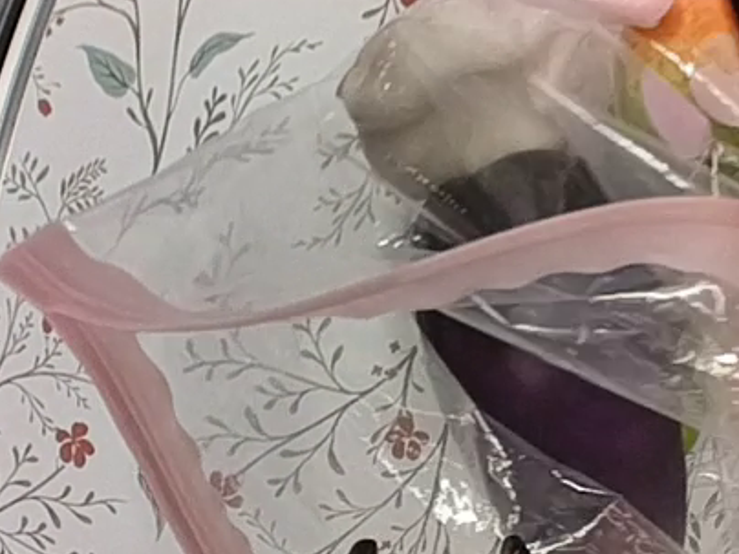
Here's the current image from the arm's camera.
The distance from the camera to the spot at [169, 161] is 8.9 inches.
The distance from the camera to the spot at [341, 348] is 8.7 inches.
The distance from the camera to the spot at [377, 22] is 8.8 inches.
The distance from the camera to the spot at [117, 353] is 8.9 inches.
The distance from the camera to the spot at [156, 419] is 8.9 inches.
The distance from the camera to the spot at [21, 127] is 9.1 inches.
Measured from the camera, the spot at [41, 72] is 9.1 inches away.
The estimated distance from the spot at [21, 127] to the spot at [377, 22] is 6.1 inches.
